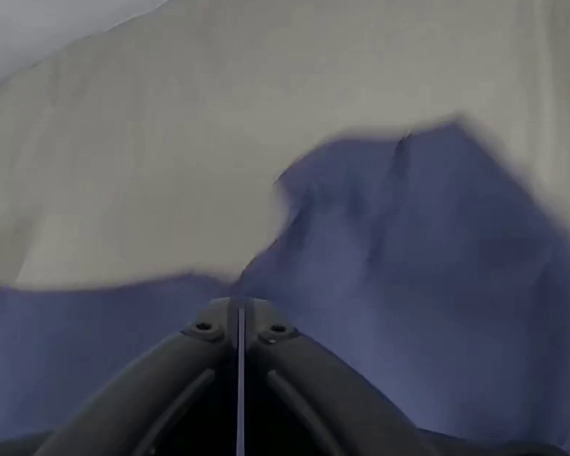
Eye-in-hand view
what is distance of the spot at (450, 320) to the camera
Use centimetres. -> 25.0 centimetres
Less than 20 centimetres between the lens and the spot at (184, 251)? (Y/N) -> N
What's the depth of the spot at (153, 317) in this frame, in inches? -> 13.5 inches
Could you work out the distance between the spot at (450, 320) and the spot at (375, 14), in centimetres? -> 39.1 centimetres
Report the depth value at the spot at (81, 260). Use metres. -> 0.426 metres
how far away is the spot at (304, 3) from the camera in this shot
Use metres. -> 0.569 metres
